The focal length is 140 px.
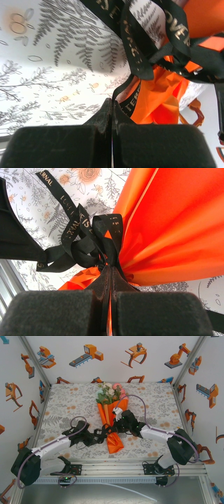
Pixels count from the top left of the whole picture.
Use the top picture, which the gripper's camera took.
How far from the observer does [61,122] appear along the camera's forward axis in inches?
7.82

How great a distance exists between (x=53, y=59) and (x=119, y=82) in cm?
10.9

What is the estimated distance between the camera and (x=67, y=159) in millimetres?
29

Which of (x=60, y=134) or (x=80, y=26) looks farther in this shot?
(x=80, y=26)

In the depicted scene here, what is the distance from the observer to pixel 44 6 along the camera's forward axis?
0.304 ft

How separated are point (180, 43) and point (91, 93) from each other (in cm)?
12.2

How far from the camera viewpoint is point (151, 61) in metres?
0.165

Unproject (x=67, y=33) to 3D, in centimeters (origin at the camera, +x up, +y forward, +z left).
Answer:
(4.2, 11.4, 3.6)

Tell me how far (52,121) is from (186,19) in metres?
0.190

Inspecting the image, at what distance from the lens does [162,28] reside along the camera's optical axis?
0.573ft

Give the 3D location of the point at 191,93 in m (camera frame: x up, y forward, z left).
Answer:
(-0.037, 0.541, -0.322)

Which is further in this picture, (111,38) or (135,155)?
(111,38)

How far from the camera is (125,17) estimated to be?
0.123 meters

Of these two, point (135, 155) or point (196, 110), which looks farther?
point (196, 110)

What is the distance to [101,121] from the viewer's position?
8.4 cm

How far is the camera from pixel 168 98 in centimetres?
18.7

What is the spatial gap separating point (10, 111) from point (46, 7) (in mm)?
108
